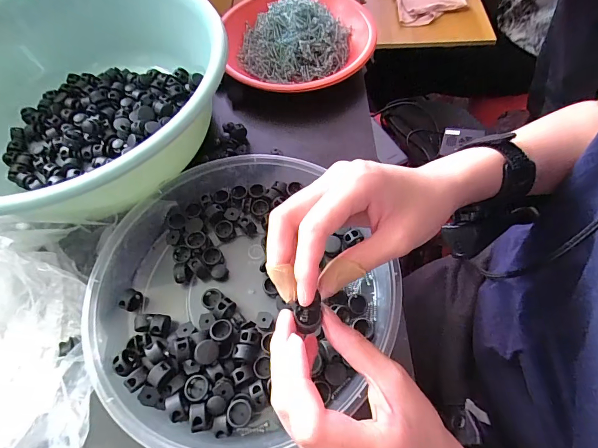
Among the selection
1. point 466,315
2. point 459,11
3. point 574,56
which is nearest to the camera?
point 466,315

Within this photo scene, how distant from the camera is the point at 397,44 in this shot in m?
0.789

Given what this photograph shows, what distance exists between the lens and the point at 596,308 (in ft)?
0.777

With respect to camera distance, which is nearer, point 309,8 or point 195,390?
point 195,390

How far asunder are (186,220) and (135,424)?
0.162 m

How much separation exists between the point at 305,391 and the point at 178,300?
195 millimetres

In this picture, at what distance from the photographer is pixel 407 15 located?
825mm

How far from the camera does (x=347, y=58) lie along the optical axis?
431 mm

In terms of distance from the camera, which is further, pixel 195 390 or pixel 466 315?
pixel 466 315

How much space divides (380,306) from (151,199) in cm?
21.9

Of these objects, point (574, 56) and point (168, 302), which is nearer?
point (168, 302)

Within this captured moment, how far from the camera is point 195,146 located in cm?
36.6

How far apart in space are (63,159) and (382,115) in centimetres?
57.9

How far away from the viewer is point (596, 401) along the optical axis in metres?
0.229

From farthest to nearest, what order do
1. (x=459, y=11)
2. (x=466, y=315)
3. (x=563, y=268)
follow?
(x=459, y=11)
(x=466, y=315)
(x=563, y=268)

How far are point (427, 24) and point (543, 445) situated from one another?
854 millimetres

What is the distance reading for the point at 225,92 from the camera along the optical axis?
42.6cm

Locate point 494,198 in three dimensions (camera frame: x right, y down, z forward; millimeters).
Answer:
(155, -20, 274)

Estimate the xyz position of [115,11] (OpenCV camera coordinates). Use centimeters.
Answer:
(-20.7, -24.1, 40.8)

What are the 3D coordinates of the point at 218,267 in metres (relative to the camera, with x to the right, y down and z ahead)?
(-0.068, 0.037, 0.307)

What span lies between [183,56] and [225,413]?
1.252 ft

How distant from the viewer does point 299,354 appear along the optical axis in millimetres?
168

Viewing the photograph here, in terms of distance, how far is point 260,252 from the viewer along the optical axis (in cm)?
32.0
